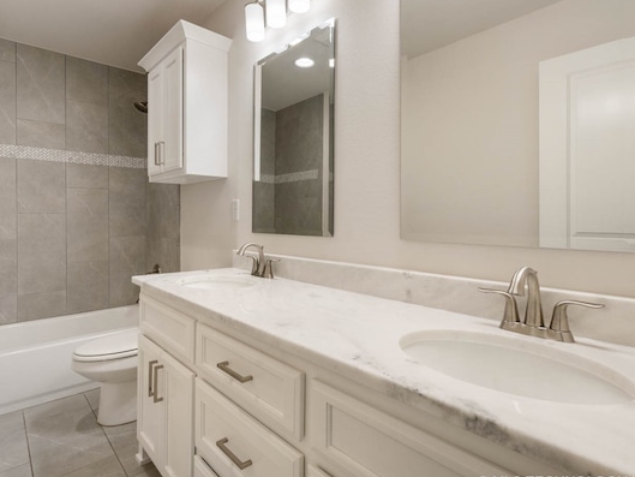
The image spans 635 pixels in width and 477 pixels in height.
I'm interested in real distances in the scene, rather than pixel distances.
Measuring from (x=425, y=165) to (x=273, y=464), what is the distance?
95cm

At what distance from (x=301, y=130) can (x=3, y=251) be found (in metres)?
2.50

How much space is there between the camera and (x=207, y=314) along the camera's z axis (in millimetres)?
1021

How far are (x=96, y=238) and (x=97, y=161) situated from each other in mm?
660

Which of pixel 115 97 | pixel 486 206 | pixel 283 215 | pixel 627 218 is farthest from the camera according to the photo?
pixel 115 97

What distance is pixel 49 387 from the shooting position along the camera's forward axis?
89.9 inches

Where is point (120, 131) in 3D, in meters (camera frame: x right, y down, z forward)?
(-1.75, -0.95, 3.05)

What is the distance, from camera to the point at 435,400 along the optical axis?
0.50 metres

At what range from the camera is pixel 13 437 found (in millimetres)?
1874

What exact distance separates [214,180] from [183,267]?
785 mm

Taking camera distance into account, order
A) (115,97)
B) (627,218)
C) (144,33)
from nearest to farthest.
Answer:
1. (627,218)
2. (144,33)
3. (115,97)

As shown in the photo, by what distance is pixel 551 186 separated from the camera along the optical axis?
35.5 inches

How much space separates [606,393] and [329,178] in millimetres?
1084

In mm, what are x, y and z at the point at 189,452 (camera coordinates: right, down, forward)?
(-435, 722, 1162)

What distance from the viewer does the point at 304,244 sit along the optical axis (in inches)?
62.9

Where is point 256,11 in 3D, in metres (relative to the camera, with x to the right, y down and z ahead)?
(-0.29, -1.05, 1.61)

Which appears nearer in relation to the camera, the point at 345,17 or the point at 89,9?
the point at 345,17

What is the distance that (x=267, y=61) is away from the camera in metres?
1.76

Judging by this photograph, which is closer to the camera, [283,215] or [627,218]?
[627,218]

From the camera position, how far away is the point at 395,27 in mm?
1228

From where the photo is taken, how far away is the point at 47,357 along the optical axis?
2.29 meters

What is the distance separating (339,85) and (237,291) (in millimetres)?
914

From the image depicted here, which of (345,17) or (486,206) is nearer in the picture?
(486,206)
